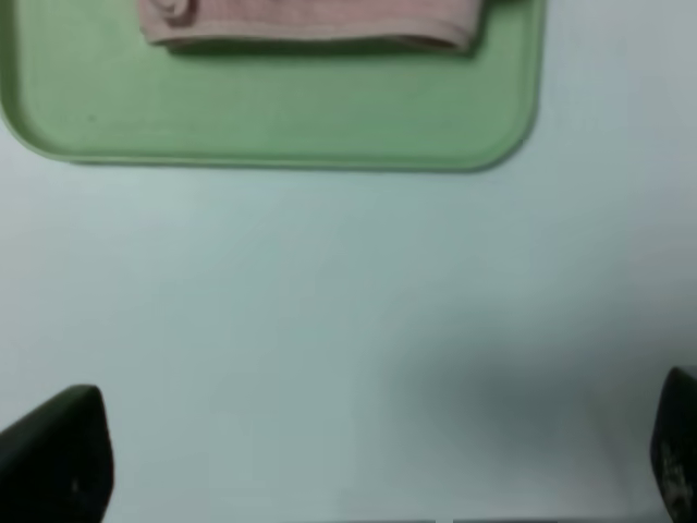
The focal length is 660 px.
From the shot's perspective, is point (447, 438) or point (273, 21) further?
point (447, 438)

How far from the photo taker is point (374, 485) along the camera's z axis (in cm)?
36.3

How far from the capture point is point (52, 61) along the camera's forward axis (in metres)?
0.336

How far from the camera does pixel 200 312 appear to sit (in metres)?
0.354

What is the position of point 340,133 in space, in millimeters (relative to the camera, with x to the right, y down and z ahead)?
(-4, -63, 334)

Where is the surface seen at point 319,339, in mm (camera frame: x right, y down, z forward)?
(-15, 44, 353)

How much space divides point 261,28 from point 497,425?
234 millimetres

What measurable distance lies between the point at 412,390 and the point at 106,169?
0.198 metres

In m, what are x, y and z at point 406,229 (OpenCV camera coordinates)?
(0.031, -0.015, 0.343)

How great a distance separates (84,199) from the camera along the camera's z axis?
1.143ft

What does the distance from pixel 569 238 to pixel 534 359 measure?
2.59 inches

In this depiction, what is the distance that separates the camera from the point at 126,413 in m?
0.363

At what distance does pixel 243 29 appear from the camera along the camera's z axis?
0.307 m

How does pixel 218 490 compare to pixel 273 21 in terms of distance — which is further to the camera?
pixel 218 490

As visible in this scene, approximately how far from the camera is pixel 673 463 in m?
0.101

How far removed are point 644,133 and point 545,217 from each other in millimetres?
62

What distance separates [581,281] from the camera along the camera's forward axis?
0.343 metres

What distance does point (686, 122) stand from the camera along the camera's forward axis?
1.079 ft

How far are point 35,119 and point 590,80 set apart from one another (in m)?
0.279

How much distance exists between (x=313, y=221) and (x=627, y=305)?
168 mm
